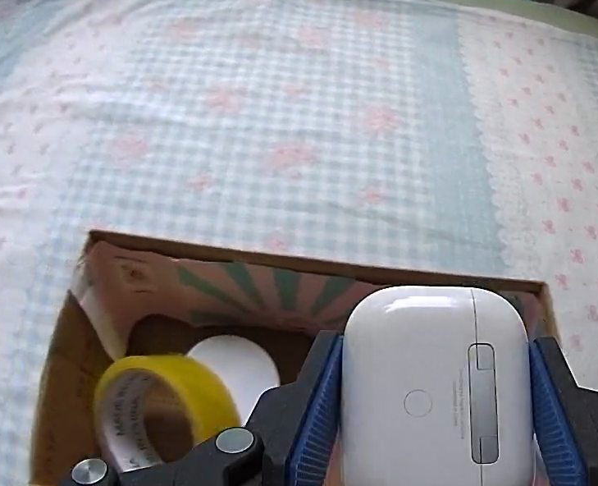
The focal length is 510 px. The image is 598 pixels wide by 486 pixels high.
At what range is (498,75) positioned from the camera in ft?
1.874

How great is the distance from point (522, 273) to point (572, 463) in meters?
0.382

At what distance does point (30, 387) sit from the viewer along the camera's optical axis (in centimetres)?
35.8

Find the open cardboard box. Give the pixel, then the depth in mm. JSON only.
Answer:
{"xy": [61, 374], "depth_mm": 282}

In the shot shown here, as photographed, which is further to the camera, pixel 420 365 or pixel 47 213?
pixel 47 213

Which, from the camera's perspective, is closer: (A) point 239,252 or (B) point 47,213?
(A) point 239,252

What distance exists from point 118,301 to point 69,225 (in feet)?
0.445

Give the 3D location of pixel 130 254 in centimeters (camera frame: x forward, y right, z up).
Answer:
(33.1, -11.6, -0.8)

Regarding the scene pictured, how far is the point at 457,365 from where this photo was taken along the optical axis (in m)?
0.099

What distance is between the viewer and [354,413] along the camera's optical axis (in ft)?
0.332

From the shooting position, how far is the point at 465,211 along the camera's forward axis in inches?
17.89

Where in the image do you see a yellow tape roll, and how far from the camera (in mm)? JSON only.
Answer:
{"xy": [164, 407], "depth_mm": 351}

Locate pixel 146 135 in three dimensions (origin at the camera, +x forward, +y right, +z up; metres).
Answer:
(0.505, -0.164, 0.108)

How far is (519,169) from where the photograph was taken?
1.592ft

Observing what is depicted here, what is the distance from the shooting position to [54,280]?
412 mm

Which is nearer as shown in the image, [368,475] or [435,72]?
[368,475]

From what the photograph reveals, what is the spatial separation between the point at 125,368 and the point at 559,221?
40.6cm

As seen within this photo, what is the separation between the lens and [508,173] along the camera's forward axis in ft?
1.581

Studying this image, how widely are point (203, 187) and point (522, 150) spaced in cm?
33.6
